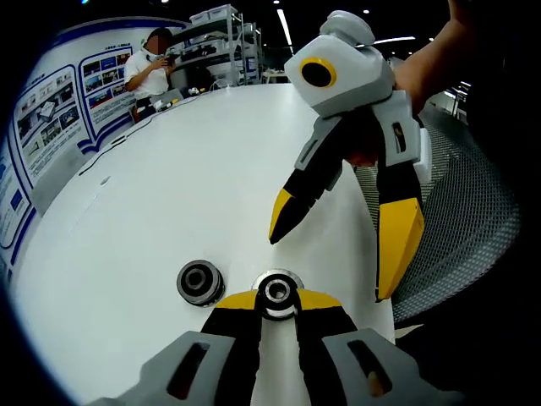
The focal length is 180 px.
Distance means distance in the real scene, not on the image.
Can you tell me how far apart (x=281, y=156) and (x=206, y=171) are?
5.26 inches

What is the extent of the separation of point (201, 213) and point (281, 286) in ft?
0.470

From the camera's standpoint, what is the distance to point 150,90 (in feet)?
3.349

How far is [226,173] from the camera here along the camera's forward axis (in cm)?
28.2

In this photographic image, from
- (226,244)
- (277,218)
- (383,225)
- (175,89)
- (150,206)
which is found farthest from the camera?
(175,89)

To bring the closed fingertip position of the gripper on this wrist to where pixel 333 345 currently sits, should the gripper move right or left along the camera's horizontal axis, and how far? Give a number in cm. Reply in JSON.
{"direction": "right", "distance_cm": 1.9}

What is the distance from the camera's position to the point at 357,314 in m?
0.124

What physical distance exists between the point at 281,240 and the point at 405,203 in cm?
13.4

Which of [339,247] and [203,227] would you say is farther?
[203,227]

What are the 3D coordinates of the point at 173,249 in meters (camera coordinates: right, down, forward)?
(-0.117, 0.048, 0.181)

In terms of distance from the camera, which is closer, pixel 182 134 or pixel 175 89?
pixel 182 134

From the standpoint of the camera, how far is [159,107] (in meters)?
0.984

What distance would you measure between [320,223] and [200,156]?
0.894 feet

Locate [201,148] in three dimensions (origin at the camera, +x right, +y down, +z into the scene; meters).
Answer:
(-0.164, -0.133, 0.364)

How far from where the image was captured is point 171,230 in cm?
20.1

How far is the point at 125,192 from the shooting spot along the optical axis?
27.3cm

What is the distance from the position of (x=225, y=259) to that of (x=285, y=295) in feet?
0.251

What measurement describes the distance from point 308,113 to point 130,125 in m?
2.429

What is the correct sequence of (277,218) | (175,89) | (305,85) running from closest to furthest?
(305,85)
(277,218)
(175,89)

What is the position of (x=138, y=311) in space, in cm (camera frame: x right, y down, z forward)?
(-14.3, 10.9, 12.2)

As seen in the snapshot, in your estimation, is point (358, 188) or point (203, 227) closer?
point (203, 227)

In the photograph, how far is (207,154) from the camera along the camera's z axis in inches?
13.34

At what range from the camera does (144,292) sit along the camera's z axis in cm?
13.9

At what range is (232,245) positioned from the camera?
0.184 meters

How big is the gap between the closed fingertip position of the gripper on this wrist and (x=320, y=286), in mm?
52

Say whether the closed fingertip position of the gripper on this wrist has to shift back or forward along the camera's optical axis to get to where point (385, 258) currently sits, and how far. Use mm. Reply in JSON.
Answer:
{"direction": "back", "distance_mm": 44}

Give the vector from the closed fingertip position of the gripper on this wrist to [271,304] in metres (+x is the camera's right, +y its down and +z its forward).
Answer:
(-0.006, 0.014, 0.005)
